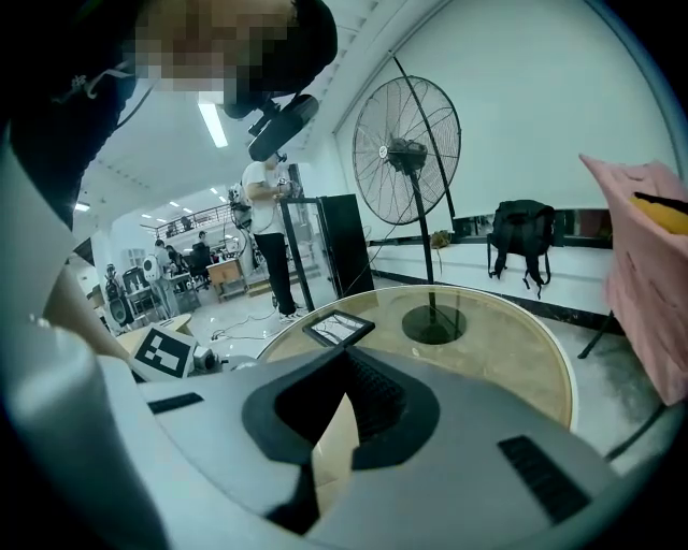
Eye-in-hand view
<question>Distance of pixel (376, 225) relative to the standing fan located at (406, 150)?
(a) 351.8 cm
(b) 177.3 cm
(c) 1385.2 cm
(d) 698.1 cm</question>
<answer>(b)</answer>
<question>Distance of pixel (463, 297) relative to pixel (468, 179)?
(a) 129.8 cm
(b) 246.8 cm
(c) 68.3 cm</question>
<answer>(a)</answer>
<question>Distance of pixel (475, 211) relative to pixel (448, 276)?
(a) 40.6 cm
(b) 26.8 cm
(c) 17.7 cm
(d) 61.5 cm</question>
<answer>(d)</answer>
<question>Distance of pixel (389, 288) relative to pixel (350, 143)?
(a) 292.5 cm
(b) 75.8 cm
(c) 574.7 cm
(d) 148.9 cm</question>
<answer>(a)</answer>
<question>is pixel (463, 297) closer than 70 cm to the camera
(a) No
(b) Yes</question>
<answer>(b)</answer>
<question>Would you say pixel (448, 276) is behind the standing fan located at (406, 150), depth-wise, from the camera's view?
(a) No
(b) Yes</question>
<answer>(b)</answer>
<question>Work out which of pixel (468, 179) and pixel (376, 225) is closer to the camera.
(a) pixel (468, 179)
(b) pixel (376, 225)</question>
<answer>(a)</answer>
